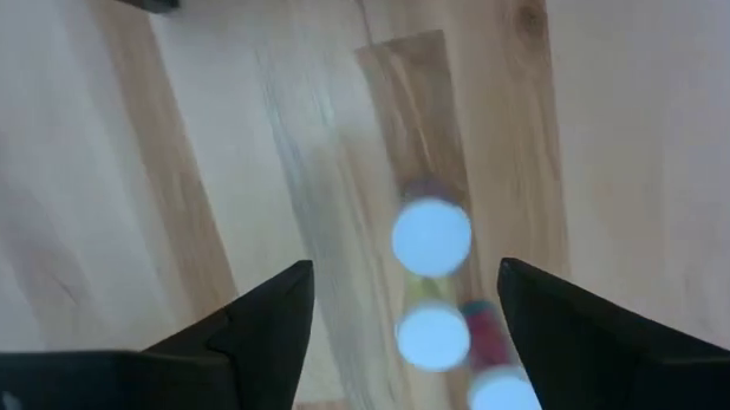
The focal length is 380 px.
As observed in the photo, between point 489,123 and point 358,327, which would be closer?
point 489,123

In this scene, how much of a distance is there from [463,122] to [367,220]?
65 millimetres

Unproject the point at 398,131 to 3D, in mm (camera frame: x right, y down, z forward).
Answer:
(16, -34, 180)

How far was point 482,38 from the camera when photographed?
0.166 meters

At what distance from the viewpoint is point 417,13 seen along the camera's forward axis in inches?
6.55

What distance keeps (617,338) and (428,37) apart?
0.144 m

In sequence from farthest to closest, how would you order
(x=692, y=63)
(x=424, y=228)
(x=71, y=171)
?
(x=71, y=171), (x=692, y=63), (x=424, y=228)

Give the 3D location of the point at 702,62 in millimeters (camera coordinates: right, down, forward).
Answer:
(142, -60, 158)

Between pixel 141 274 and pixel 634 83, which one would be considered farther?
pixel 141 274

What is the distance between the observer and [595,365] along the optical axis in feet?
0.218

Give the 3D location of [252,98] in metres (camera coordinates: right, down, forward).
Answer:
(-0.054, -0.051, 0.184)

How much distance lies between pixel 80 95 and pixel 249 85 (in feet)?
0.290

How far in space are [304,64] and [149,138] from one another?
0.291 ft

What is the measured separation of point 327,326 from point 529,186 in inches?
5.06

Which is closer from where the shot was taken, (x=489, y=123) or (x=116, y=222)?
(x=489, y=123)

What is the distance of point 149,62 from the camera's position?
7.27 inches

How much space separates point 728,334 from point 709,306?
0.064ft

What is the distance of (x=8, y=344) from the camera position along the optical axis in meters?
0.240

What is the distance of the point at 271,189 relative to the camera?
194mm

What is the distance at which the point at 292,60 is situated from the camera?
0.582ft

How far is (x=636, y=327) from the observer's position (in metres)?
0.065

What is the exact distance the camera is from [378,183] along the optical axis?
0.187 meters

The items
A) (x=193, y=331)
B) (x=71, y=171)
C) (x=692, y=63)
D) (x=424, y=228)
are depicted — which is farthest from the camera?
(x=71, y=171)
